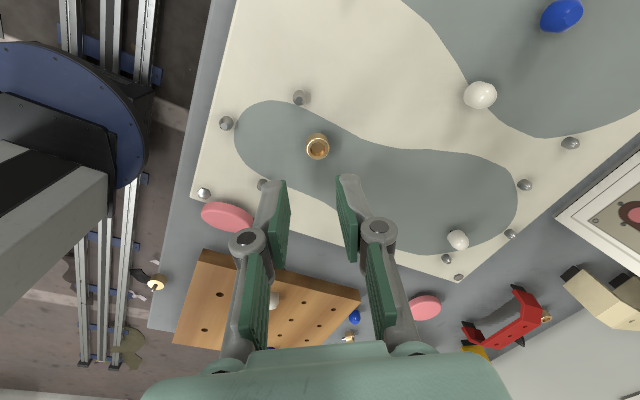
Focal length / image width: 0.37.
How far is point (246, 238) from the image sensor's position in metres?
0.10

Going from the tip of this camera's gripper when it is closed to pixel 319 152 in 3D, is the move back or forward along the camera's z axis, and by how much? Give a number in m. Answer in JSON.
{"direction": "forward", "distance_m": 0.028}

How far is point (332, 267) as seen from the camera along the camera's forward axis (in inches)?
10.45

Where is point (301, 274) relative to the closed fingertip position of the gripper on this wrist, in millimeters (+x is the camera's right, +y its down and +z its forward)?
(-16, 74, 132)

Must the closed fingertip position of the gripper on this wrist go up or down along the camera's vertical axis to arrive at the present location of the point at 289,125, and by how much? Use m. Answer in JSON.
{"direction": "up", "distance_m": 0.054}

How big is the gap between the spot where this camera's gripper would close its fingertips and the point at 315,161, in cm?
5.6

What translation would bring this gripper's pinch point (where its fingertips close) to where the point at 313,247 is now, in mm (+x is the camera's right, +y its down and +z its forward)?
(-3, 41, 111)

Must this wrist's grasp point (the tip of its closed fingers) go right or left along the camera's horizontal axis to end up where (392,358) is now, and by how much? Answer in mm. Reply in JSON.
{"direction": "right", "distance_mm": 19}

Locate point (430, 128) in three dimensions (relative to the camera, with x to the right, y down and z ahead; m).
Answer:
(0.075, -0.049, 0.172)

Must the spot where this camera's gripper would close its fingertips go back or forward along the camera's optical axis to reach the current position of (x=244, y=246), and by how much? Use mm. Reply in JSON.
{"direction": "back", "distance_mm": 38}

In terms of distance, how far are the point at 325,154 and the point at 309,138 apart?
0.047ft

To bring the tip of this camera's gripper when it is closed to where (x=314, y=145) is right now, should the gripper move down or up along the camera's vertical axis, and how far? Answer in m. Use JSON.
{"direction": "up", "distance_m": 0.040}

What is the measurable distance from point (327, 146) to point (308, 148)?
12mm

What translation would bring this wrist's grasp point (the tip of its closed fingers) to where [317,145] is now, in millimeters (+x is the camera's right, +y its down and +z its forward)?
(2, -40, 26)

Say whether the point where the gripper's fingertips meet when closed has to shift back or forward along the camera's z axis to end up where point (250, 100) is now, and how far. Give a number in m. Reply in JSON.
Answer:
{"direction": "forward", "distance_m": 0.019}

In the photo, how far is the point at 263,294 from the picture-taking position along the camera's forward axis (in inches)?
3.66

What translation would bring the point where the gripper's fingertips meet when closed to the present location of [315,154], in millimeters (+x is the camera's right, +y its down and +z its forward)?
(1, -35, 27)

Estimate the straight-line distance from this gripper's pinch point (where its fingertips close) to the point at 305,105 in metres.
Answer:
0.07

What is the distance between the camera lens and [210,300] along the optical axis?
260mm

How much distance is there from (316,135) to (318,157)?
0.045 feet
